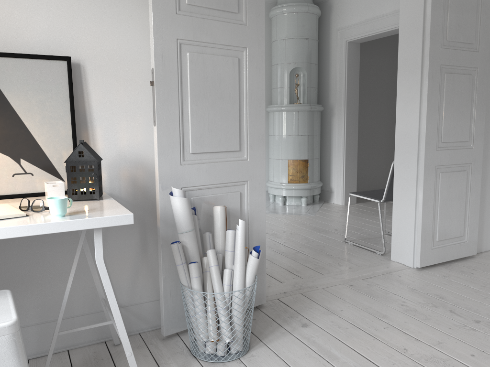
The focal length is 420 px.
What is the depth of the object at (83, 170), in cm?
177.3
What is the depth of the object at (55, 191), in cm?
176.9
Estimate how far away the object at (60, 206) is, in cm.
143.7
